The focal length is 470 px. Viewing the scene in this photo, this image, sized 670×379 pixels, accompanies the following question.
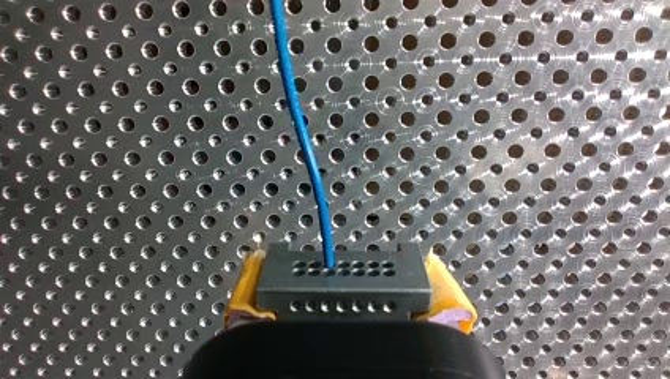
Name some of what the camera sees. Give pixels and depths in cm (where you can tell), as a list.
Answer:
- blue cable (305, 133)
- dark connector (345, 277): 11.3 cm

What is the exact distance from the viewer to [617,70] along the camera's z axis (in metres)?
0.253

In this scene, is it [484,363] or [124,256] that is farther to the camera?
[124,256]

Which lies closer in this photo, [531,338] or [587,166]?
[587,166]

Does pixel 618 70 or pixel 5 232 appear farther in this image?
pixel 5 232

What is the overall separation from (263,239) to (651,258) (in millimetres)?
235

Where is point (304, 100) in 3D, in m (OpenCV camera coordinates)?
(-0.018, -0.057, 0.265)

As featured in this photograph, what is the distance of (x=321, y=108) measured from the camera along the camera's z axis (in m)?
0.266

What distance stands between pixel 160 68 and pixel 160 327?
167 mm

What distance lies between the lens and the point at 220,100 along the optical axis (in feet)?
0.876

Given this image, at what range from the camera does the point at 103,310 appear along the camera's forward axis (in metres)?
0.315

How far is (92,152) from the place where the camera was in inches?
11.04

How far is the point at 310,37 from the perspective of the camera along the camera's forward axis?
25.4 centimetres

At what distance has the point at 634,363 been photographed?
0.310 metres

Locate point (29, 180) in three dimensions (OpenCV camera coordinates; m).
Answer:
(-0.185, -0.013, 0.288)

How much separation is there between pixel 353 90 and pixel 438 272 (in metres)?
0.160

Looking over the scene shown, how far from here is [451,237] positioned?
11.32 inches

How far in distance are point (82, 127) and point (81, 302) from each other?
0.117m
